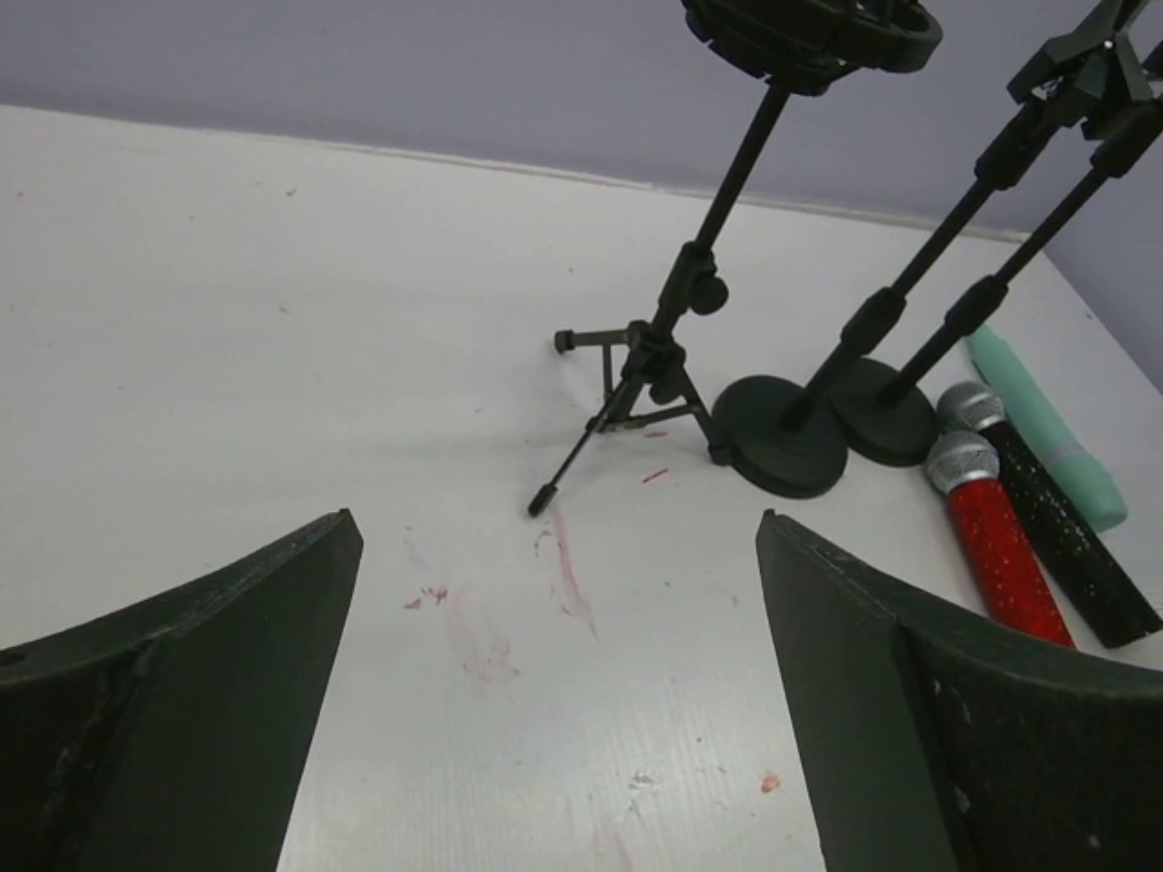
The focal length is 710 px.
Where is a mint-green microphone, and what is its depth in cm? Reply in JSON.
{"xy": [1073, 464], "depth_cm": 58.3}
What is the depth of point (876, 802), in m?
0.091
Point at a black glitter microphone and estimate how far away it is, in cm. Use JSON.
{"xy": [1067, 545], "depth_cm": 52.9}
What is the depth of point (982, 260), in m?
0.828
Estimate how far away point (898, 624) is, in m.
0.087
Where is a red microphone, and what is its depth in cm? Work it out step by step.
Pixel: (964, 464)
Edges: (969, 558), (1024, 534)
Size in the image = √((1024 − 969)² + (558 − 534)²) = 60 px
True size ≈ 4.1 cm
Distance = focal length × true size ÷ size in the image = 710 × 4.1 ÷ 60 = 48.5 cm
